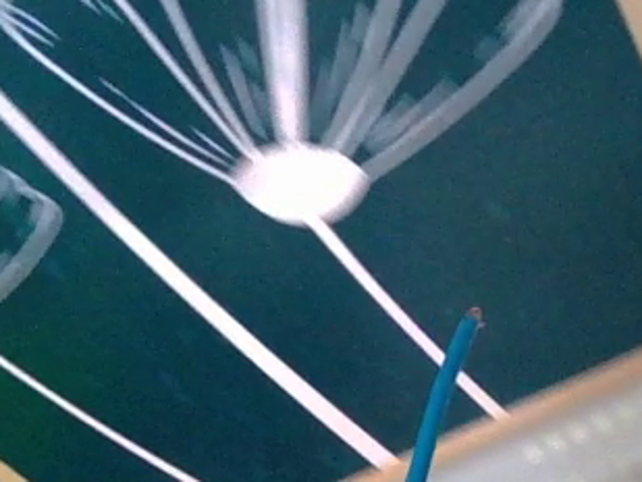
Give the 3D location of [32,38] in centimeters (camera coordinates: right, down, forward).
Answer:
(-8.8, -6.1, 26.3)

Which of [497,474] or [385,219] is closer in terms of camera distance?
[385,219]

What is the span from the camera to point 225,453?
1.170 feet

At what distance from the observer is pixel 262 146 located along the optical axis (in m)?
0.279

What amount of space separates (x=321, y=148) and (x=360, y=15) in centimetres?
4.5

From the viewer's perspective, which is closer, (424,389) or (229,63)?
(229,63)

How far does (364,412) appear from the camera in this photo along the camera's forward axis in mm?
340

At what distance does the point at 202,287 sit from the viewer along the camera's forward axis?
1.018 feet

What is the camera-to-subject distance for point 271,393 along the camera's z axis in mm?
337

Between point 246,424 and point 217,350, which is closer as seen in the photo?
point 217,350

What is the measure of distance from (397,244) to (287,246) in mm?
40

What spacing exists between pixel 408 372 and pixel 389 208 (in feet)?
0.249

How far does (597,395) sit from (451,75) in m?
0.152

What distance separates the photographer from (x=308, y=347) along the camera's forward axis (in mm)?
323

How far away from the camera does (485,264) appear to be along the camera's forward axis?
299 millimetres

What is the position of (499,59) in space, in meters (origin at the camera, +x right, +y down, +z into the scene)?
(0.056, -0.056, 0.259)

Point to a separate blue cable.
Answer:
(422,460)

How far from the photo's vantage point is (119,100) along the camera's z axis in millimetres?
272
